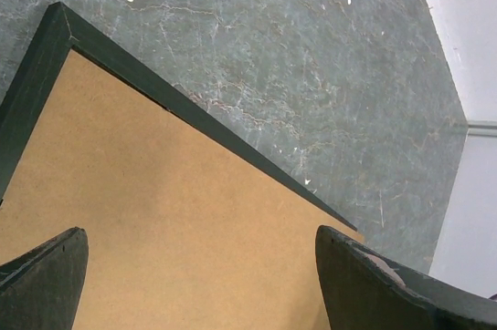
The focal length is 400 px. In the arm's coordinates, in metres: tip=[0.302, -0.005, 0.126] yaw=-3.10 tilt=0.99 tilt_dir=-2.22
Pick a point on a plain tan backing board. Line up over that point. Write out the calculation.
Plain tan backing board: at (202, 328)
Going straight down, the gripper lands at: (66, 192)
Gap right in the picture ~ 0.108 m
Gap up in the picture ~ -0.131 m
Picture right, in the arm's axes = (cos(yaw), sin(yaw)) = (cos(-3.10), sin(-3.10)) = (-0.999, -0.042)
Picture up, in the arm's axes = (-sin(yaw), cos(yaw)) = (0.042, -0.999)
Move = gap right * picture right + gap up * picture up = 0.108 * (-0.999, -0.042) + (-0.131) * (0.042, -0.999) = (-0.113, 0.126) m
Target = tip + move = (0.302, -0.005) + (-0.113, 0.126) = (0.189, 0.121) m
Length of the move = sqrt((-0.113)**2 + 0.126**2) = 0.169 m
Lined up already (within 0.02 m)? 0.169 >= 0.02, so no
